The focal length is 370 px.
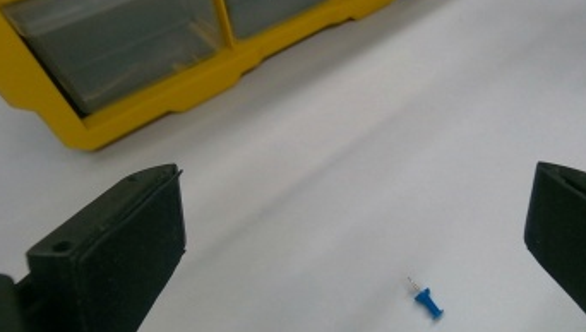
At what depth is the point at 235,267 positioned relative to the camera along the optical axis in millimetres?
205

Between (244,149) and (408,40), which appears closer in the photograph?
(244,149)

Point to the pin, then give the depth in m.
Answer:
[427, 303], 0.179 m

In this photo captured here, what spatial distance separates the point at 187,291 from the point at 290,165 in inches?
3.84

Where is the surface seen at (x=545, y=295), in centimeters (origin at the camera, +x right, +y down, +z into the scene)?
(12.5, 6.4, 17.8)

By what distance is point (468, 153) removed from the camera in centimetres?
23.9

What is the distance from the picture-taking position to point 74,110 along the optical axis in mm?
254

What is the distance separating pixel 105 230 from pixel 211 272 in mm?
146

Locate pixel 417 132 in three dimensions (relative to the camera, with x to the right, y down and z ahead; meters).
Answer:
(0.087, -0.023, 0.254)

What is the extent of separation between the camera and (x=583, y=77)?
0.272 metres

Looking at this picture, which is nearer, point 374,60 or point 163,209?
point 163,209

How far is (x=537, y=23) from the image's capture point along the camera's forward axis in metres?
0.324

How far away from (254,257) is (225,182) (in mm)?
58

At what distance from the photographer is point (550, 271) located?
0.270ft

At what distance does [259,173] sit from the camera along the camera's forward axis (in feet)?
0.806

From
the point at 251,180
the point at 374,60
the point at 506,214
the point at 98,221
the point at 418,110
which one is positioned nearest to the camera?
the point at 98,221

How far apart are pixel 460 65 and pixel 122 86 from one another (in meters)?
0.260

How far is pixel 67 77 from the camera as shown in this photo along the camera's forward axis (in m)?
0.239
